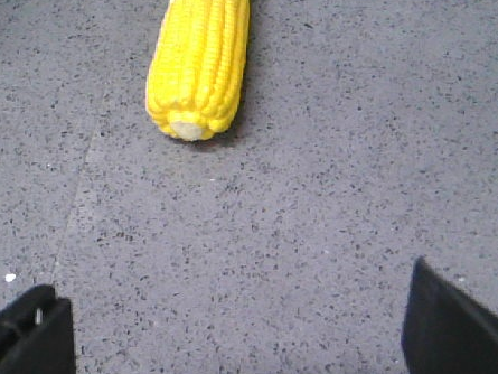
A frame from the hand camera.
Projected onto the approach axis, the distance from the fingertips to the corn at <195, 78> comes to 185mm.
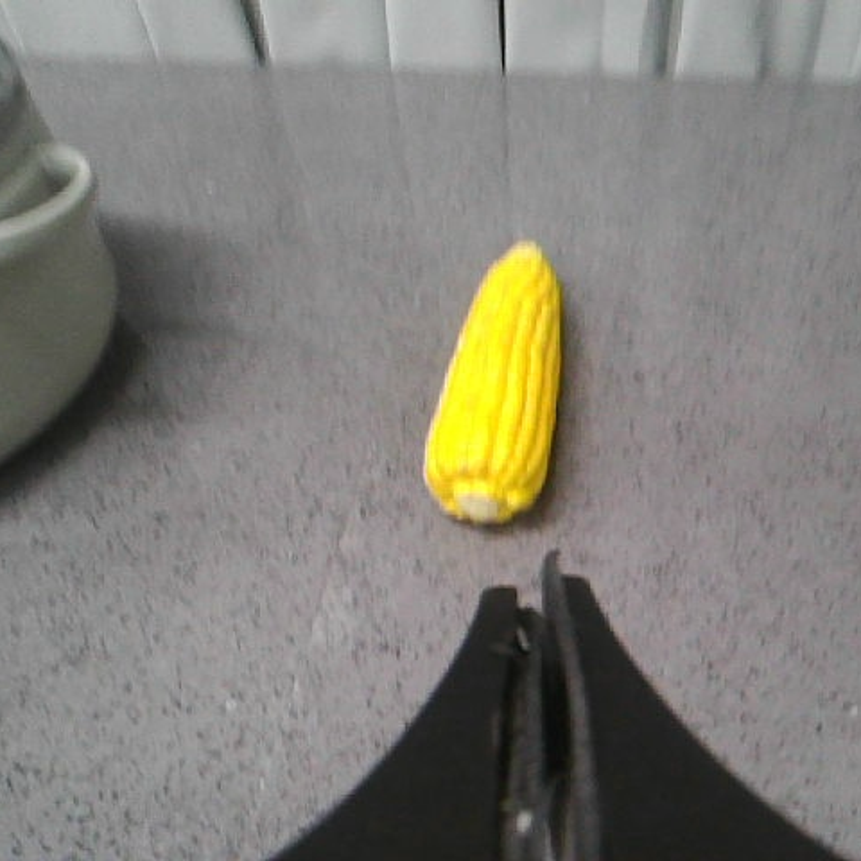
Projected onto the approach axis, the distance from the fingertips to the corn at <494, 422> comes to 237mm.
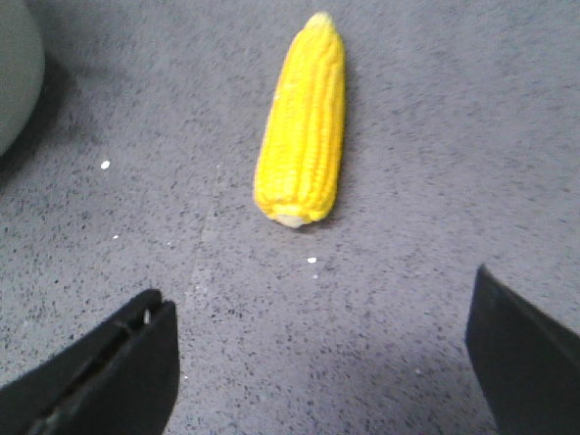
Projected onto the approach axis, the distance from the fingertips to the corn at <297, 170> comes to 175mm.
